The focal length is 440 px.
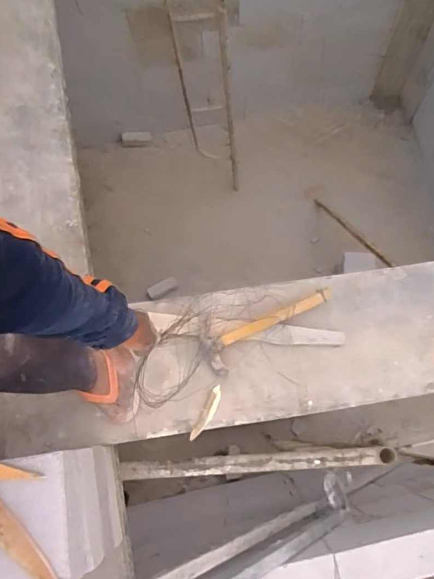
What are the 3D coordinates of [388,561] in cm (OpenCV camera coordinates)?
(42.0, 66.7, 99.1)

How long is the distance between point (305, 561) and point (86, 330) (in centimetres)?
85.5

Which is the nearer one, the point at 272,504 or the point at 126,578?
the point at 126,578

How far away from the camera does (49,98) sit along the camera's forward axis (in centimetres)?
129.1

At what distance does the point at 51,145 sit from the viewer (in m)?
1.265

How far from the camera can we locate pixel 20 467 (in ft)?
2.272

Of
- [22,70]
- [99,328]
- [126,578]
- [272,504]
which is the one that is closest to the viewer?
[99,328]

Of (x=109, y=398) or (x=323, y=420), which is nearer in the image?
(x=109, y=398)

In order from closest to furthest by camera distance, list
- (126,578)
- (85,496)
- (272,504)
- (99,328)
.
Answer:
(99,328), (85,496), (126,578), (272,504)

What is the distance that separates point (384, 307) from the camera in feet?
3.306

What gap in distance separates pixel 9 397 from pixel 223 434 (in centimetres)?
203.4

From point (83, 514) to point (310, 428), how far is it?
2.197m

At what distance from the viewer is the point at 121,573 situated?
90.4 cm

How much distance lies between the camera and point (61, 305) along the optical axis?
44.9 cm

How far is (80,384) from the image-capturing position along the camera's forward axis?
0.879 metres

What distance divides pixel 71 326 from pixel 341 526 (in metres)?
1.081

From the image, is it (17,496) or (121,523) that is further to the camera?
(121,523)

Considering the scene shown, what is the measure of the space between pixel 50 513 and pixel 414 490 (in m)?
1.276

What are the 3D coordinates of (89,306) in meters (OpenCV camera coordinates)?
(-0.138, 0.022, 0.504)

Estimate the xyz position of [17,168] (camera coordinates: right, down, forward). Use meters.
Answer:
(-0.515, -0.307, 1.249)

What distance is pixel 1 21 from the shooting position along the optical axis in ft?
4.518

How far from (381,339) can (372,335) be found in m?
0.023

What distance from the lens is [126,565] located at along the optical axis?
923mm
